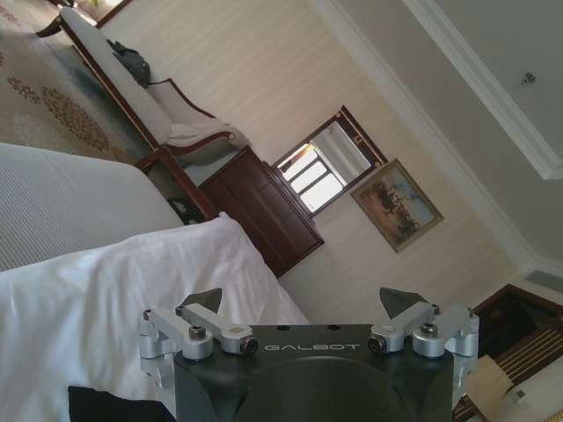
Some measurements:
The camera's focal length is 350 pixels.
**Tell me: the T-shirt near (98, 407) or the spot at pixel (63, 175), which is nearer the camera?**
the T-shirt near (98, 407)

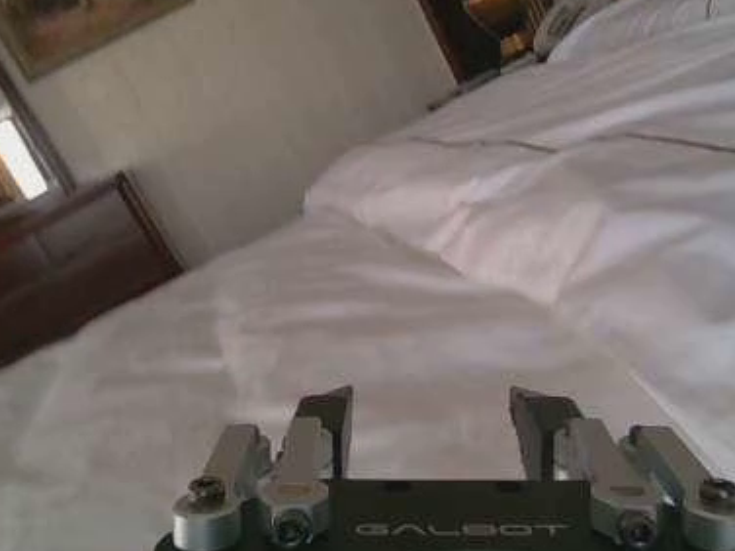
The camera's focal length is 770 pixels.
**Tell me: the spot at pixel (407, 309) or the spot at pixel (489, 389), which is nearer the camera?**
the spot at pixel (489, 389)

